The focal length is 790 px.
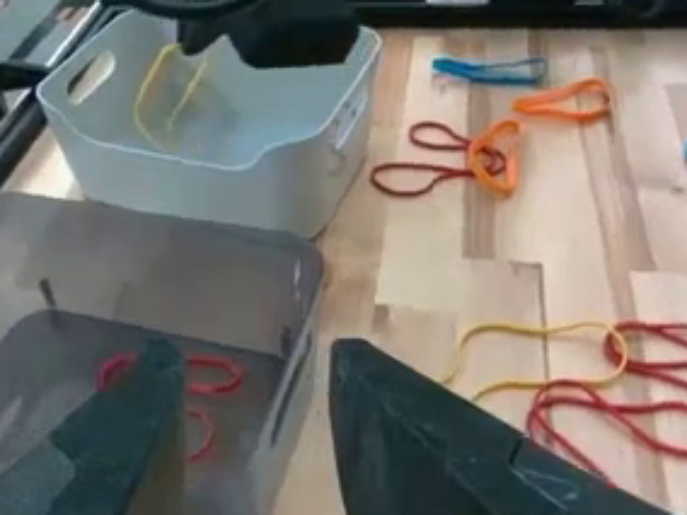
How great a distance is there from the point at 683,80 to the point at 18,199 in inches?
18.41

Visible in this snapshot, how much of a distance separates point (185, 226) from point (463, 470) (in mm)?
317

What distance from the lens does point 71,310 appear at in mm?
436

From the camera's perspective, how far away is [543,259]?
467 mm

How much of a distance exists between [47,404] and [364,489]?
335 mm

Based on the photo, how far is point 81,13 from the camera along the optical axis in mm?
2734

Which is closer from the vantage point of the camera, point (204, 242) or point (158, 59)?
point (204, 242)

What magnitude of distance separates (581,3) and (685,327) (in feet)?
1.075

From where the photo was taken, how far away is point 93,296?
16.81 inches

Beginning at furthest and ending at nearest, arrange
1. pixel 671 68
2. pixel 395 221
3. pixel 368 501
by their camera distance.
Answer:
pixel 671 68, pixel 395 221, pixel 368 501

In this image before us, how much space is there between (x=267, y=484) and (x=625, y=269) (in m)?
0.242

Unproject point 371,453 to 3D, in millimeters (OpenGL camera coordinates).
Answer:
(3, -22, -90)

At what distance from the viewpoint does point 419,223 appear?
49.1cm

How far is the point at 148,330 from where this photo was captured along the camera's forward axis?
42.9 cm

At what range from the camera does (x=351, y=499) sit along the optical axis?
0.319ft

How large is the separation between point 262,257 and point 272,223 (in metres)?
0.096

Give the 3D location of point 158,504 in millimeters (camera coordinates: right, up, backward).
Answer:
(-18, -24, -76)

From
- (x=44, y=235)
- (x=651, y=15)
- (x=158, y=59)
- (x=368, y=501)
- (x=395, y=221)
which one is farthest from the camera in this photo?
(x=651, y=15)

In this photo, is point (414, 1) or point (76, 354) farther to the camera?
point (414, 1)

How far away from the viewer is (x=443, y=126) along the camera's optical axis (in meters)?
0.567

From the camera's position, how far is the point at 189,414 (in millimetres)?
383

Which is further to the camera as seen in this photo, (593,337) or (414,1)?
(414,1)

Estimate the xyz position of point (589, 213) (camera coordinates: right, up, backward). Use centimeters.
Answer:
(14.0, 2.6, -49.6)
